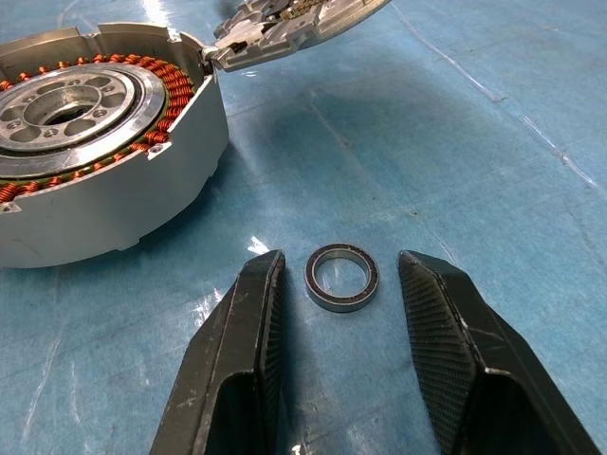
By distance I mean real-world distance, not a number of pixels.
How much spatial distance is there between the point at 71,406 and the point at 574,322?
0.124 m

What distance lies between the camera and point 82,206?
86 millimetres

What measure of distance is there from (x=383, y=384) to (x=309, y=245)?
0.044 meters

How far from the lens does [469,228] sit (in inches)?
4.47

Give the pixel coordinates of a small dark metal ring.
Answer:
[341,277]

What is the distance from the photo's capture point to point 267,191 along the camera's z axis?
0.411ft

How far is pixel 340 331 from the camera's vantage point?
9.5 cm

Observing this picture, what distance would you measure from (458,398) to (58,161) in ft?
0.351

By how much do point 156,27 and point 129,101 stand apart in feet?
0.126

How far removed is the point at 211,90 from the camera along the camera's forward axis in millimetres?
110

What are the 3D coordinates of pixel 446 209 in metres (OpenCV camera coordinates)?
(0.047, -0.006, 0.119)

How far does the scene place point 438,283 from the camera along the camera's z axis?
7.4 centimetres

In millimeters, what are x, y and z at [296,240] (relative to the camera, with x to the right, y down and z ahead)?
(-1, 4, 113)

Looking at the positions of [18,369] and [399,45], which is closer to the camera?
[18,369]

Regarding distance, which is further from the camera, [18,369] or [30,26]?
[30,26]

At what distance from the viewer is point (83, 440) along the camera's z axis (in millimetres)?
81

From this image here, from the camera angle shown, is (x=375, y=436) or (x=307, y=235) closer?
(x=375, y=436)

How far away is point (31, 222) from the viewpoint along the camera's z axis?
0.085m
